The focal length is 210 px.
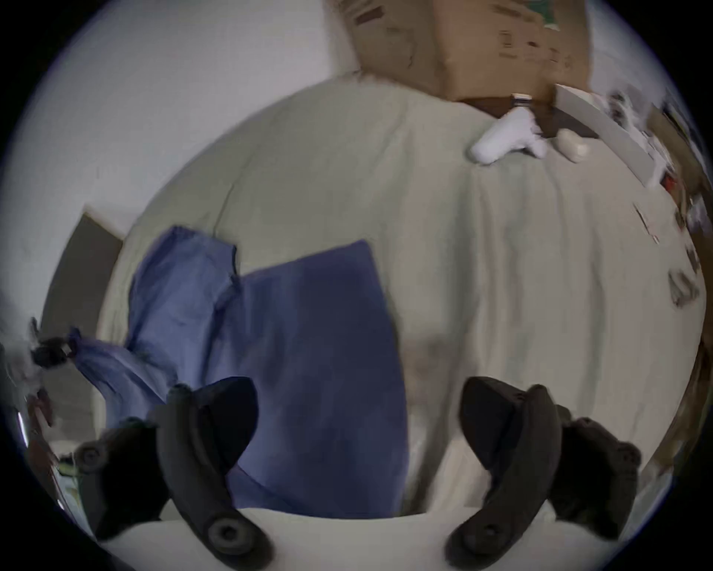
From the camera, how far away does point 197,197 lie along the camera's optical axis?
345 millimetres

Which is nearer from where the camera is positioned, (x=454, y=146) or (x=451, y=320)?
(x=451, y=320)

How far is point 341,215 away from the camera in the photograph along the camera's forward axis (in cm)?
18.6

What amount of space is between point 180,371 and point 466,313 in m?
0.276

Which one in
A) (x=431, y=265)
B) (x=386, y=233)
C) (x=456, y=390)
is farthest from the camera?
(x=386, y=233)

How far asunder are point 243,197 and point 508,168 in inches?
13.30

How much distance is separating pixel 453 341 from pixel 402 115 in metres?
0.319

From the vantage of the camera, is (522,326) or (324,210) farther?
(324,210)

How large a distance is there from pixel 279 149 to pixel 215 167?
24.3 cm

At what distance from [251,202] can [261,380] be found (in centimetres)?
22.2

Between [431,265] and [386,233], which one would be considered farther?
[386,233]

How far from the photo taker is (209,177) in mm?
376

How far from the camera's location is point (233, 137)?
0.482 meters

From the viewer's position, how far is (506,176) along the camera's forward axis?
15.5cm

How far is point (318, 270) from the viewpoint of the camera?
168mm

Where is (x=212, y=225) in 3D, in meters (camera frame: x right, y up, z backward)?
(-0.215, 0.091, -0.261)

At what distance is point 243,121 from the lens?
576 mm

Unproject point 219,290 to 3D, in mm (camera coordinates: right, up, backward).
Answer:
(-139, -4, -186)

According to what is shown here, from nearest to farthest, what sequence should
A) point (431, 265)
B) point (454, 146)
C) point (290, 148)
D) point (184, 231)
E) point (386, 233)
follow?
1. point (431, 265)
2. point (386, 233)
3. point (454, 146)
4. point (184, 231)
5. point (290, 148)

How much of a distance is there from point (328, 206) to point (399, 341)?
5.62 inches

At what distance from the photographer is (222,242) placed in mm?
211

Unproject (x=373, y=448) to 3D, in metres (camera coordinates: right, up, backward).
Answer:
(0.010, -0.100, -0.105)

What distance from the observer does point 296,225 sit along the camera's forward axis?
19.8 centimetres
